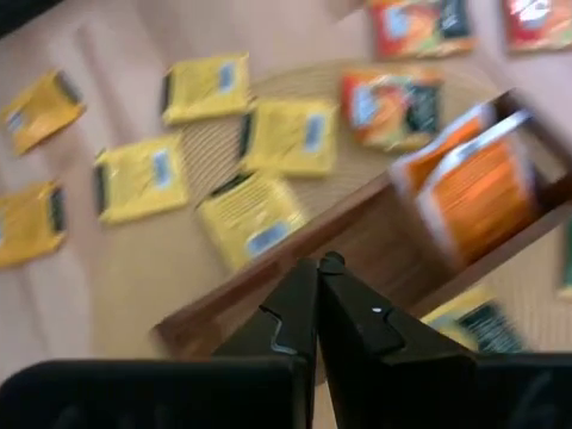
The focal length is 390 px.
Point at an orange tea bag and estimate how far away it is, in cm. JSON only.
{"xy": [476, 201], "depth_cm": 22.2}
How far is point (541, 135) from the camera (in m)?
0.208
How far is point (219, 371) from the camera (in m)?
0.035
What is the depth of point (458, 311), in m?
0.244
